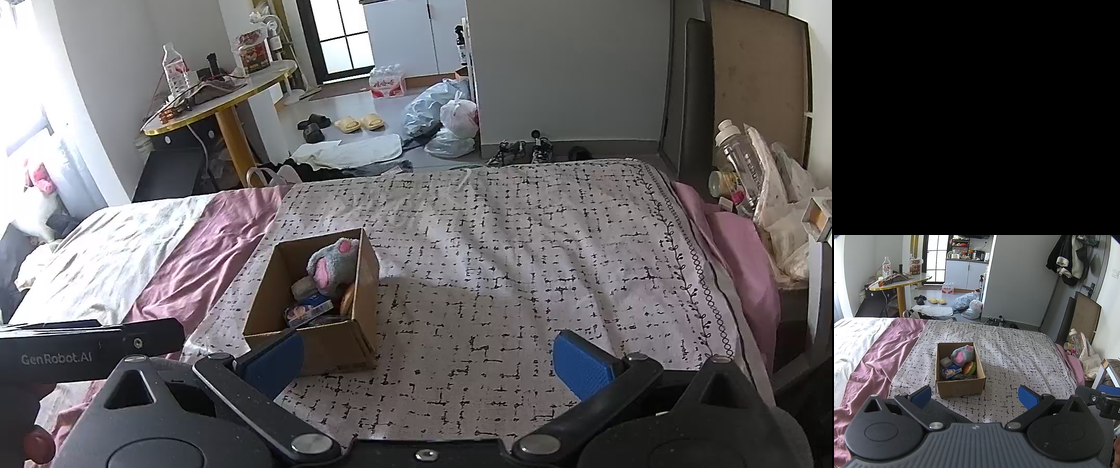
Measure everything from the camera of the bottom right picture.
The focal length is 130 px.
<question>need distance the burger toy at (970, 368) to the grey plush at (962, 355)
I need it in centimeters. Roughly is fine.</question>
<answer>6 centimeters.</answer>
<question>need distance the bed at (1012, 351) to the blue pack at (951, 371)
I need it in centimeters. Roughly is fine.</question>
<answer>37 centimeters.</answer>
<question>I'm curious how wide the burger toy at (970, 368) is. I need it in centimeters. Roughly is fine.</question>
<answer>5 centimeters.</answer>
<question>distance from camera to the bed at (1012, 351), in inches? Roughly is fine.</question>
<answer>28 inches.</answer>
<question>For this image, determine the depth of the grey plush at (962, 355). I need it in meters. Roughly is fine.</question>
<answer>0.50 meters.</answer>
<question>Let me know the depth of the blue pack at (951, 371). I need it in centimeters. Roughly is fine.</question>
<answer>48 centimeters.</answer>
